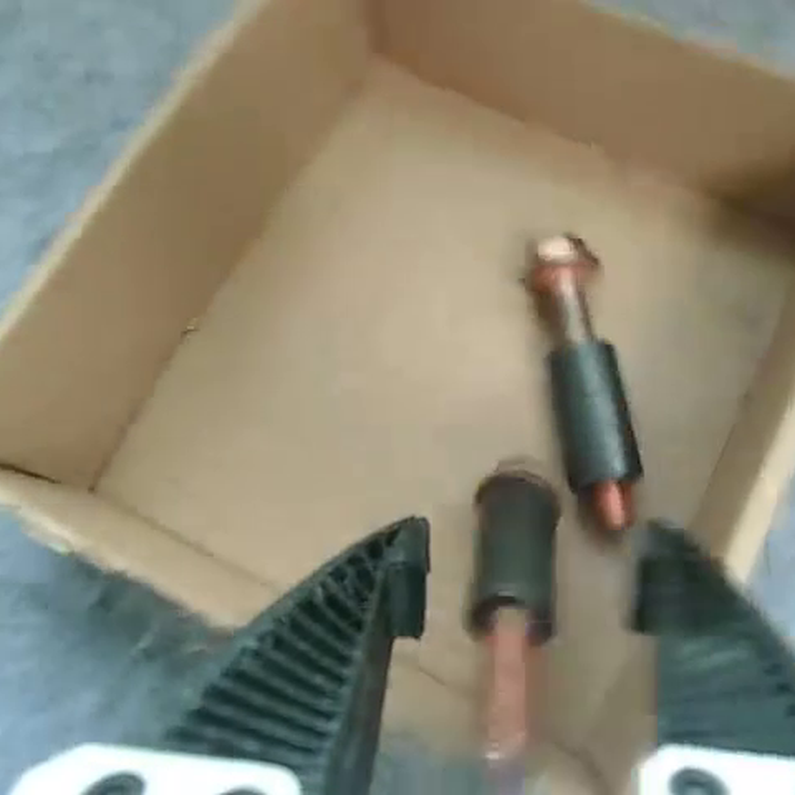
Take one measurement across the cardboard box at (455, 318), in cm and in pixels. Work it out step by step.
Actual size ≈ 15.0 cm
Edges: (131, 147), (782, 491)
Size in the image = √((782 − 131)² + (491 − 147)²) = 736 px
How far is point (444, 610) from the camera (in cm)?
18.2
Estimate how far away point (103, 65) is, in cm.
23.8
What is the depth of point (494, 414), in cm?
19.4
